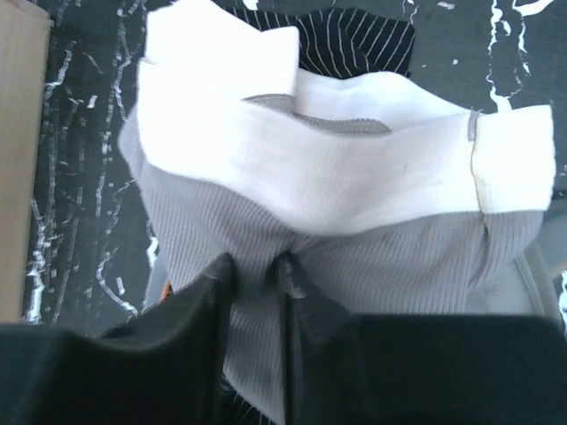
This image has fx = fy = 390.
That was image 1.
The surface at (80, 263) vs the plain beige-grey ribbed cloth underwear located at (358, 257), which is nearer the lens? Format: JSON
{"estimate": "plain beige-grey ribbed cloth underwear located at (358, 257)"}
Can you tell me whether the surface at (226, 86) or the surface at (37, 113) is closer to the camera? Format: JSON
{"estimate": "surface at (226, 86)"}
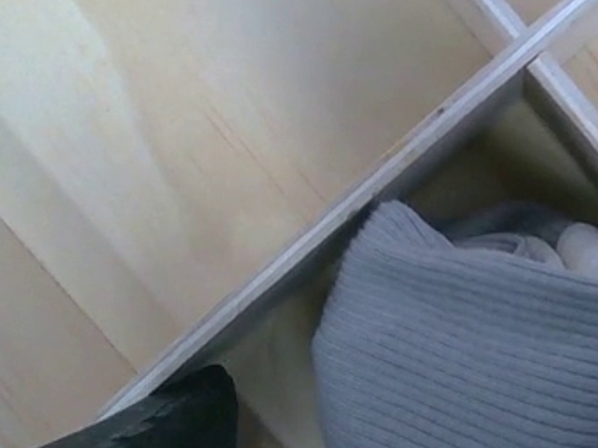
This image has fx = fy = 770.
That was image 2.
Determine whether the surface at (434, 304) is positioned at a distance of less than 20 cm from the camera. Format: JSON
{"estimate": true}
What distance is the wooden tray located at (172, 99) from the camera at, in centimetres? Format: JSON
{"estimate_cm": 17.3}
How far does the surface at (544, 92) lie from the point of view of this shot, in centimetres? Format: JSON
{"estimate_cm": 11.3}
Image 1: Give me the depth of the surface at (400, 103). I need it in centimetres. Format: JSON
{"estimate_cm": 14.9}
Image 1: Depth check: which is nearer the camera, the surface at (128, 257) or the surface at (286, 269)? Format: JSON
{"estimate": "surface at (286, 269)"}
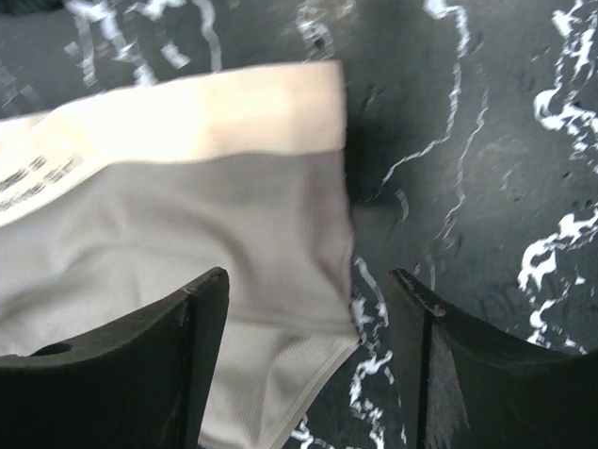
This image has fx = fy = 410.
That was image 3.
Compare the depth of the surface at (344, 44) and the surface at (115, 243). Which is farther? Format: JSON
{"estimate": "surface at (115, 243)"}
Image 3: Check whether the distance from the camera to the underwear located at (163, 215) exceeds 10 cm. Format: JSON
{"estimate": true}
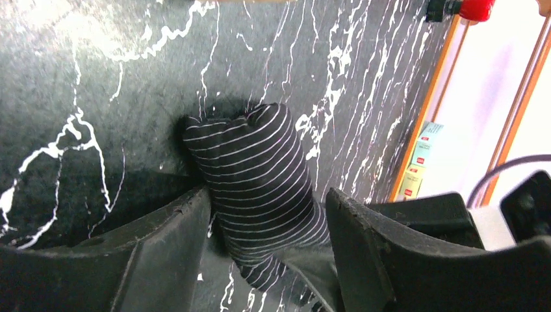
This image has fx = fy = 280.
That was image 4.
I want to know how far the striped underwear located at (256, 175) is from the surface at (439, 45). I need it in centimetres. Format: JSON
{"estimate_cm": 59.3}
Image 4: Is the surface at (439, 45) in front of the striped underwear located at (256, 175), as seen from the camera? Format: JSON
{"estimate": false}
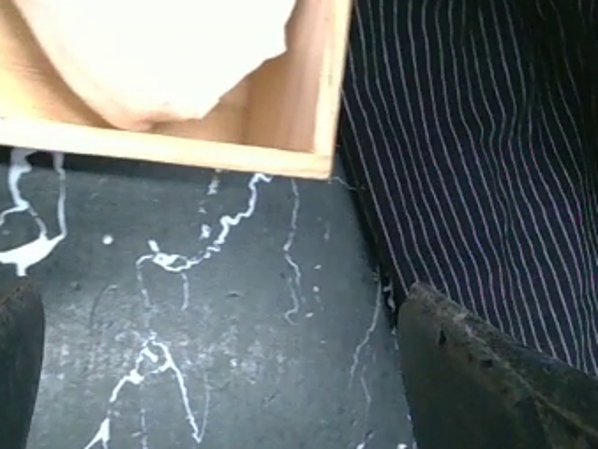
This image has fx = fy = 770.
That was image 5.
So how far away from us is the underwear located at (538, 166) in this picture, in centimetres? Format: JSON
{"estimate_cm": 30.4}
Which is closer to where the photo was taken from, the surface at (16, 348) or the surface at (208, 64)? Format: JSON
{"estimate": "surface at (16, 348)"}
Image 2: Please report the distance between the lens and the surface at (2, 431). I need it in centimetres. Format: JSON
{"estimate_cm": 14.1}
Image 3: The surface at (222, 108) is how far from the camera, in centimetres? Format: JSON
{"estimate_cm": 17.3}
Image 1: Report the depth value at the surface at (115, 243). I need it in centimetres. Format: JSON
{"estimate_cm": 23.4}
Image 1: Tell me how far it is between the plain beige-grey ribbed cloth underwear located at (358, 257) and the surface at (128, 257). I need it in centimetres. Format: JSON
{"estimate_cm": 15.2}
